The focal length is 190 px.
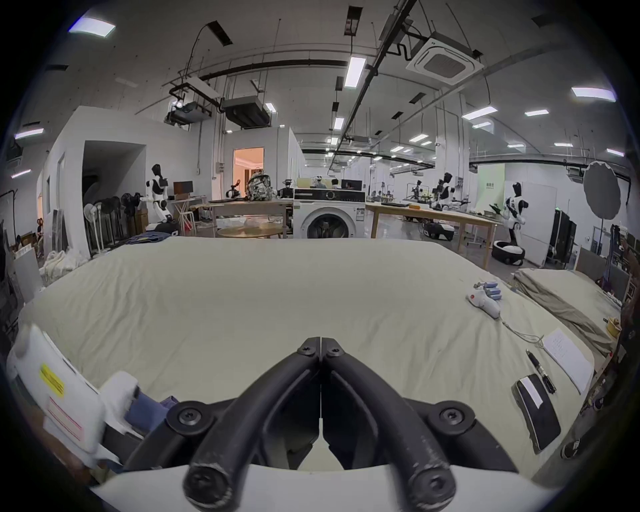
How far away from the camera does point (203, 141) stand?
4.66 metres

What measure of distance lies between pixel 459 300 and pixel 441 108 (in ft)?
25.05

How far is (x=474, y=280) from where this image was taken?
56.2cm

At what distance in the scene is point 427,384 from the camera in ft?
0.74

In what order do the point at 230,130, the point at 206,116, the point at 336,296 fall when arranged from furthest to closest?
the point at 230,130 → the point at 206,116 → the point at 336,296

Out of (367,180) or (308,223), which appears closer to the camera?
(308,223)

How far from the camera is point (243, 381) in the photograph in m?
0.24

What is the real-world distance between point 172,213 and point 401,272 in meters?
5.05

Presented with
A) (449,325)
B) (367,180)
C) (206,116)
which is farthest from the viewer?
(367,180)

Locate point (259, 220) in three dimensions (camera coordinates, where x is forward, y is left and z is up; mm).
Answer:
(2075, 687, 412)

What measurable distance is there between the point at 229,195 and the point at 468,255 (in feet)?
15.45

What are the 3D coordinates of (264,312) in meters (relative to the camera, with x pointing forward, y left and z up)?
(0.410, 0.127, -0.129)

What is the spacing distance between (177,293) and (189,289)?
39mm

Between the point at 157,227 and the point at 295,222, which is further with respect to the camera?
the point at 157,227

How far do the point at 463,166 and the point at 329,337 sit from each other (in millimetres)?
7411

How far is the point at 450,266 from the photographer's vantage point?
69.7 cm

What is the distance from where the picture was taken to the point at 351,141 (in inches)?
295.26

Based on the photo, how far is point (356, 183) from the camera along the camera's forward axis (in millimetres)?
7485

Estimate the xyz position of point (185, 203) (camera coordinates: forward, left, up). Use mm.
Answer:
(3736, 3267, 1286)

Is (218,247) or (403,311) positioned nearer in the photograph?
(403,311)

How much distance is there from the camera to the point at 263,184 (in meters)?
1.62

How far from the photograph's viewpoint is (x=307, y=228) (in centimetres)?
155.0

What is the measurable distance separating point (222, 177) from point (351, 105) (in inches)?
255.84
